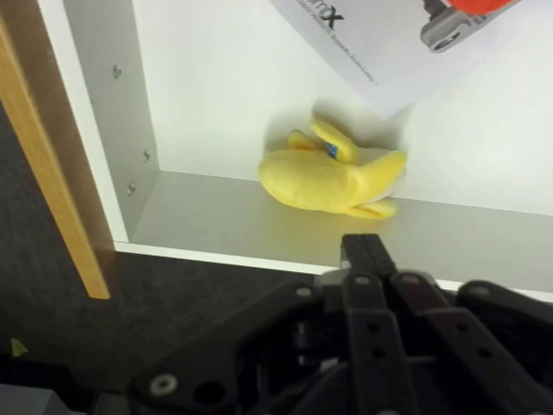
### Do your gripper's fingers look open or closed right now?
The gripper looks closed, with its fingers close together.

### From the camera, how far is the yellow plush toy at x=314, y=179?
0.358 meters.

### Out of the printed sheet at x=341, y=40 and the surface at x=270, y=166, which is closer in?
The printed sheet at x=341, y=40.

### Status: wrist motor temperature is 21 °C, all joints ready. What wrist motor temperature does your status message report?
The wrist motor temperature is 21 °C.

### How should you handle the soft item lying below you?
Grip it gently around its body

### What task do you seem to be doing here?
Picking up or placing a soft toy

